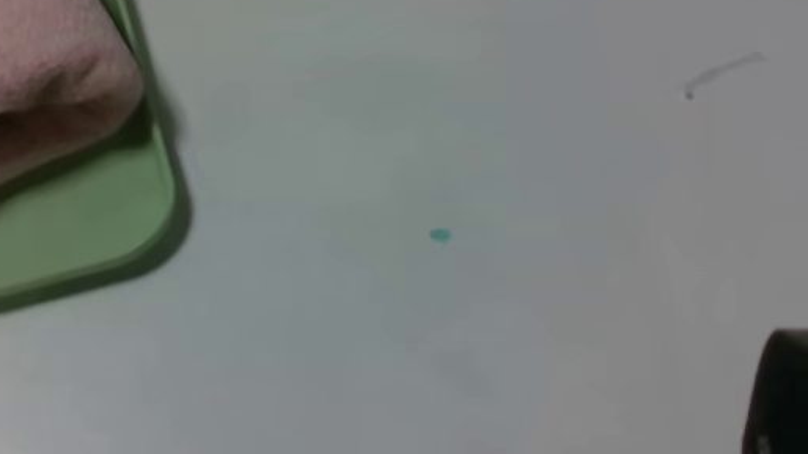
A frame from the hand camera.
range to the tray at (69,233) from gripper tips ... 27.2 cm.
